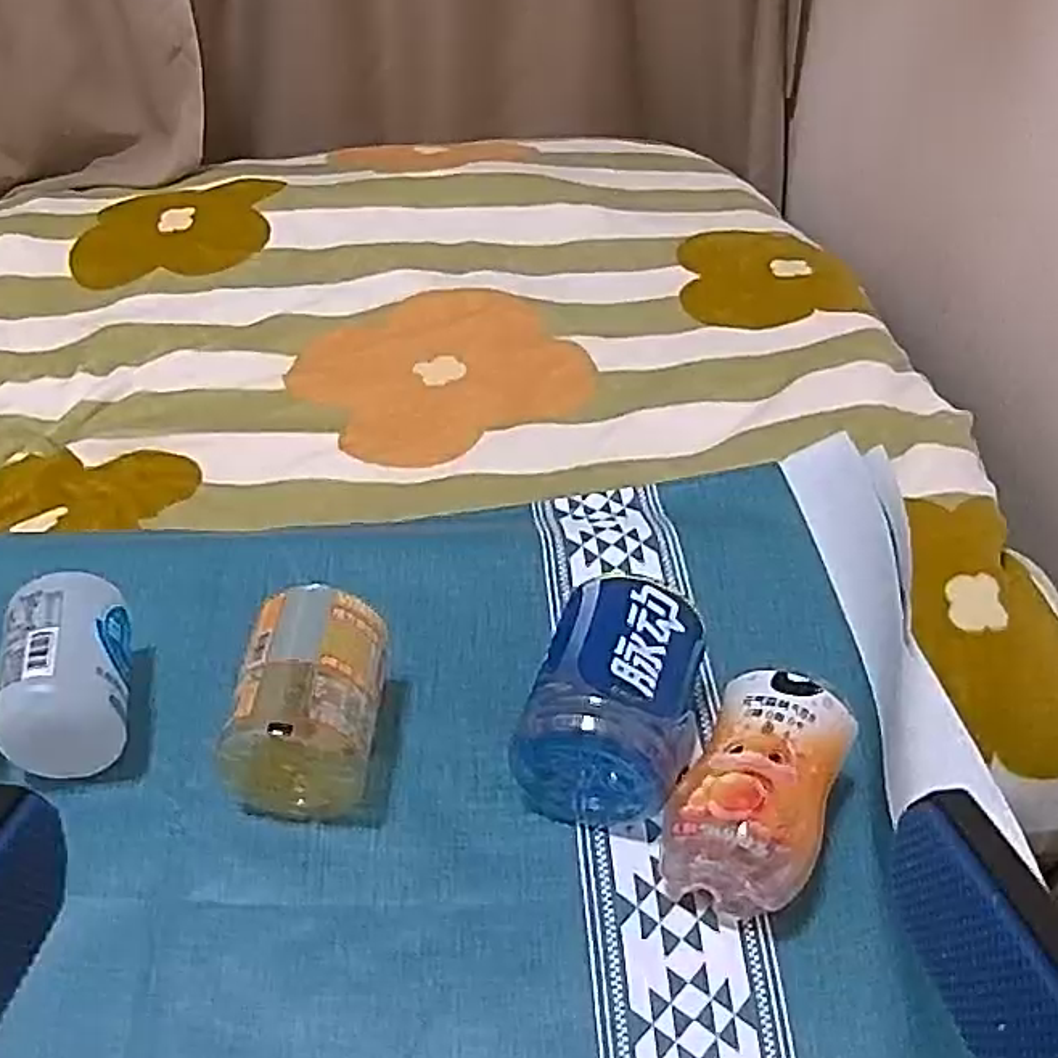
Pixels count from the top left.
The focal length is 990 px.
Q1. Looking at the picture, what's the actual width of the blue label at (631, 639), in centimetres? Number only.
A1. 6.0

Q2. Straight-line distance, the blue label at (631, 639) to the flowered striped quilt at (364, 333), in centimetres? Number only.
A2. 68.1

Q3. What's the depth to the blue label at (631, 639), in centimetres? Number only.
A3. 38.0

